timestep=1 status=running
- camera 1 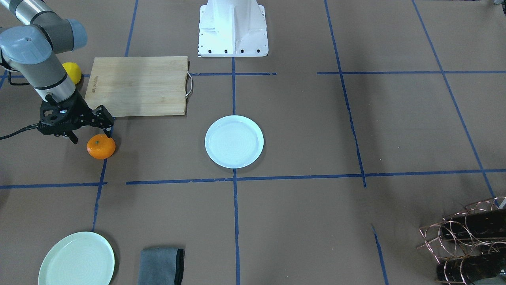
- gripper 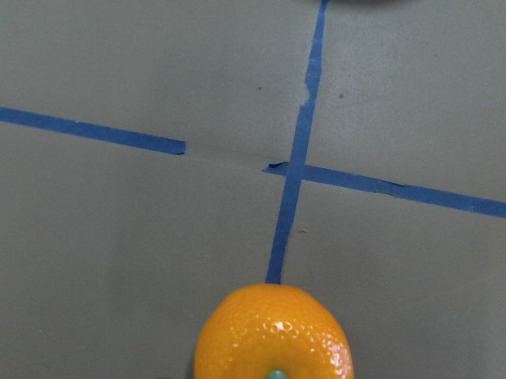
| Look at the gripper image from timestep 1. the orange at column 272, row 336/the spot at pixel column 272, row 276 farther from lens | The spot at pixel column 272, row 276. |
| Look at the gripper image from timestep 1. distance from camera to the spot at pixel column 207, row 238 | 22.5 centimetres. |
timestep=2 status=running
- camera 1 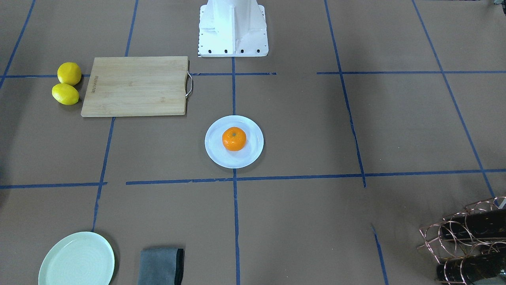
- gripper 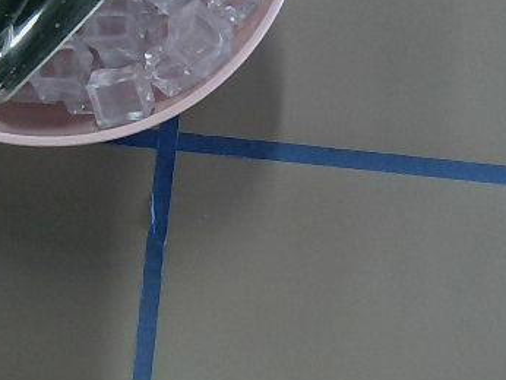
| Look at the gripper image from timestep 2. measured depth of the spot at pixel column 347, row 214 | 35.8 centimetres. |
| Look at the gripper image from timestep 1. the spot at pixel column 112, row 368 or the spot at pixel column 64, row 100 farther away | The spot at pixel column 64, row 100. |
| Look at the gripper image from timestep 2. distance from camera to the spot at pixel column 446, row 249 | 36.0 centimetres. |
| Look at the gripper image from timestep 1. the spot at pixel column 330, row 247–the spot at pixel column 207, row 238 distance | 7.5 centimetres. |
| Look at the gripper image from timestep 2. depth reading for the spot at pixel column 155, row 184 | 35.3 centimetres. |
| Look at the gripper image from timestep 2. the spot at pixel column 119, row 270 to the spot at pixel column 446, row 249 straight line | 17.3 centimetres. |
